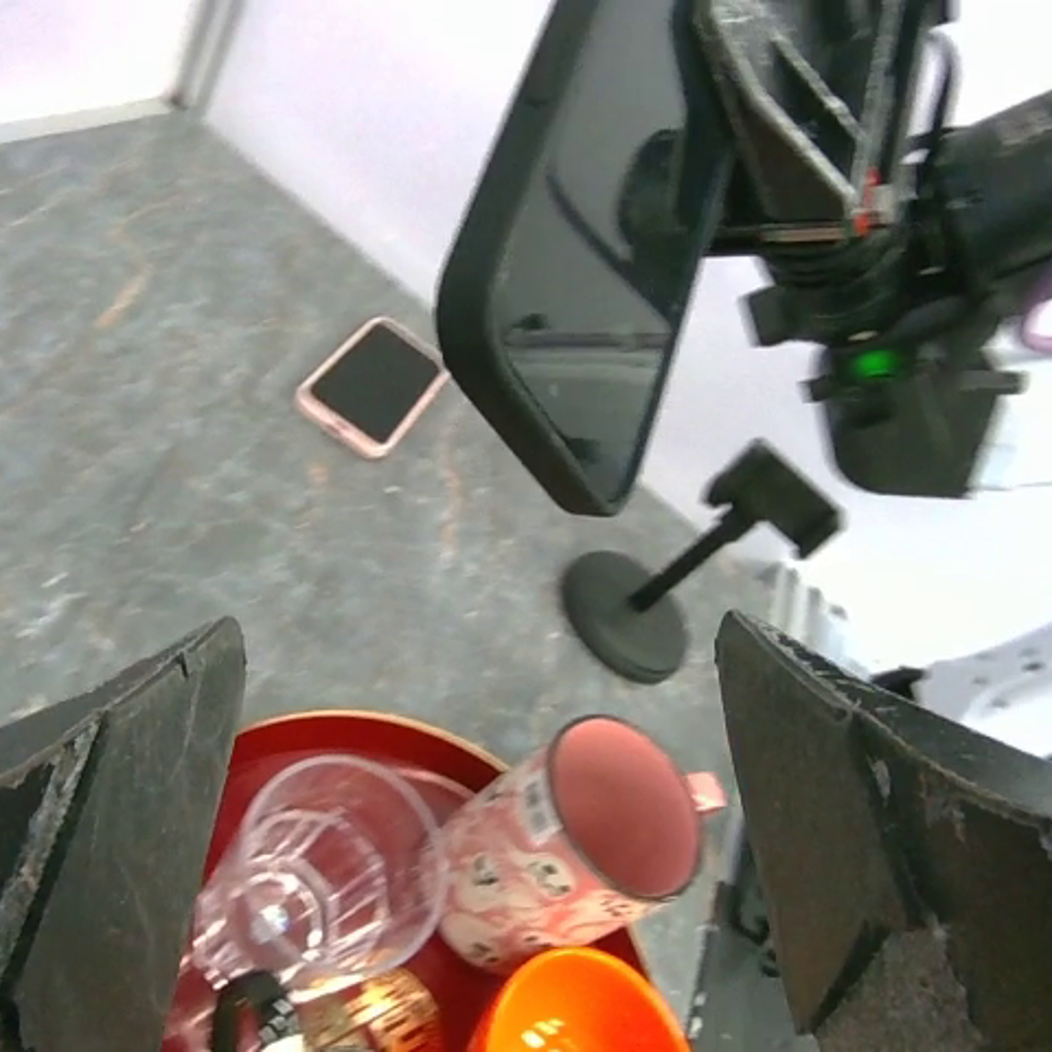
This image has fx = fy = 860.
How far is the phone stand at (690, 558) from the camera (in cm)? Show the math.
Actual size: about 18.9 cm
Edges: (588, 646), (795, 469)
Size in the image = sqrt((795 - 588)^2 + (646 - 469)^2) = 272 px
Depth = focal length * actual size / size in the image = 860 * 18.9 / 272 = 59.8 cm
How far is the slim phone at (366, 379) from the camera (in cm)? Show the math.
Actual size: about 8.0 cm
Edges: (334, 355), (417, 419)
Size in the image = sqrt((417 - 334)^2 + (419 - 355)^2) = 105 px
Depth = focal length * actual size / size in the image = 860 * 8.0 / 105 = 65.5 cm
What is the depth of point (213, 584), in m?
0.482
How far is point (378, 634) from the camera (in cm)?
52.4
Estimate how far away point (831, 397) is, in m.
0.361
